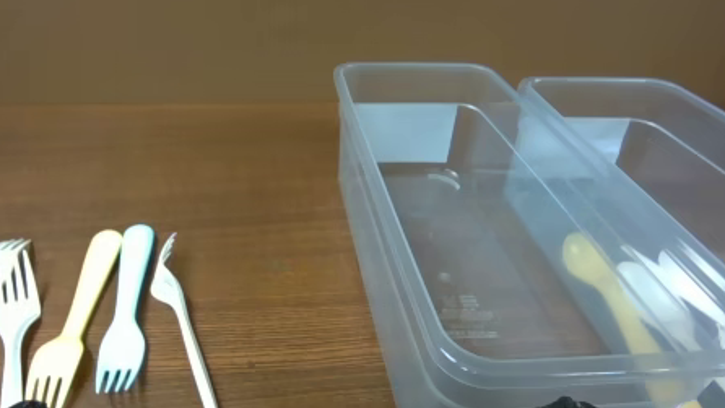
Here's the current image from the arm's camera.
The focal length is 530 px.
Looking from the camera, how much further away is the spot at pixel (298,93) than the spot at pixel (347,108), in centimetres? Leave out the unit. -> 24.3
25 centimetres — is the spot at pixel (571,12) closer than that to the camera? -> No
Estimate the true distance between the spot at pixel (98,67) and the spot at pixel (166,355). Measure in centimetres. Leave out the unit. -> 38.8
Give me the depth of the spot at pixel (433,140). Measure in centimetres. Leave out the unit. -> 48.2
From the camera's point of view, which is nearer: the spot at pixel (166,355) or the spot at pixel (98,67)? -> spot at pixel (166,355)
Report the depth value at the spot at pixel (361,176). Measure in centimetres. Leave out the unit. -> 30.6
